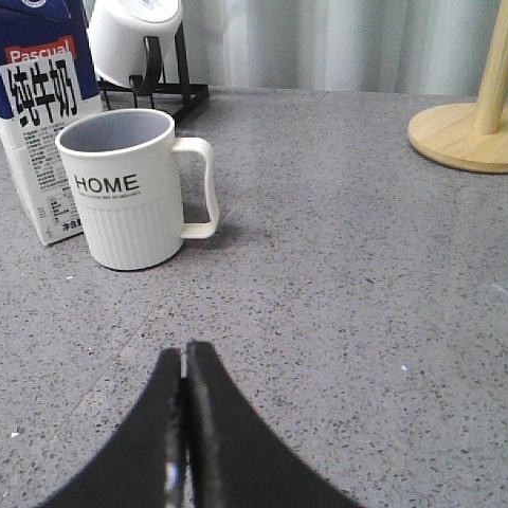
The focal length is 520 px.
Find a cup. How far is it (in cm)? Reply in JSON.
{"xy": [125, 191], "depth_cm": 33.6}
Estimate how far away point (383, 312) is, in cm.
31.0
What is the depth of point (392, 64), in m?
0.631
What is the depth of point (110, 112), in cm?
38.3
